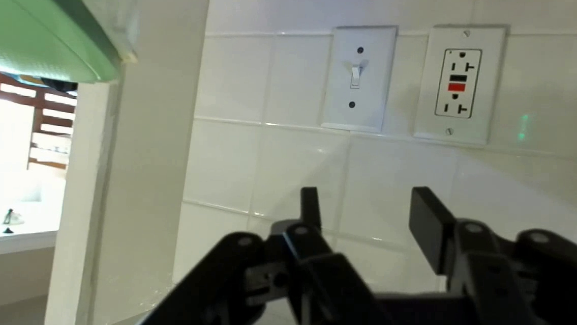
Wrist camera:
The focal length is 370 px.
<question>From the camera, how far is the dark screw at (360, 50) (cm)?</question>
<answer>Approximately 40.9 centimeters</answer>
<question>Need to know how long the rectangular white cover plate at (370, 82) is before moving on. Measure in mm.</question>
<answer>Approximately 115 millimeters</answer>
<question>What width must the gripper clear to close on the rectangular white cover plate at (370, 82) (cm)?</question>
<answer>Approximately 6.7 centimeters</answer>
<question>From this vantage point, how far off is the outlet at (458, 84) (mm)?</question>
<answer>Approximately 366 millimeters</answer>
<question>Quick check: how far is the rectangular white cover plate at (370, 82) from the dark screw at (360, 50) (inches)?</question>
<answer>Approximately 1.5 inches</answer>
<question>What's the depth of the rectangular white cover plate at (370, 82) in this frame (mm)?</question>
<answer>Approximately 402 millimeters</answer>
